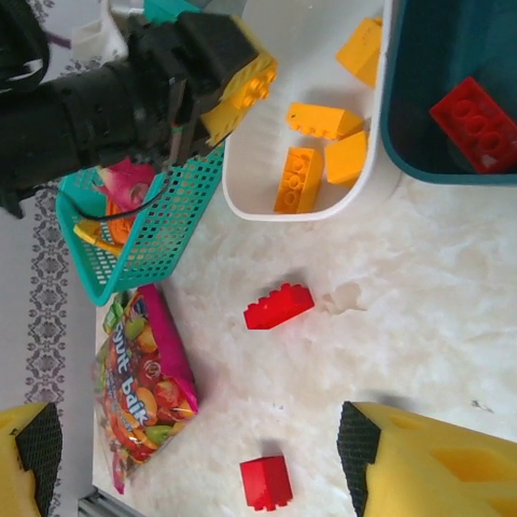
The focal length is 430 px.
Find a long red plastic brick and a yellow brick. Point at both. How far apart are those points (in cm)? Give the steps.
Long red plastic brick: at (493, 144), depth ≈ 27.4 cm
Yellow brick: at (345, 155), depth ≈ 34.8 cm
Gap across the image ≈ 7.3 cm
Depth gap = 34.8 - 27.4 = 7.4 cm
Distance = √(gap across the image² + depth gap²) = √(7.3² + 7.4²) = 10.4 cm
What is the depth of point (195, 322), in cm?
54.1
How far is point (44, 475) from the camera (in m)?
0.085
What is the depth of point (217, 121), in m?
0.306
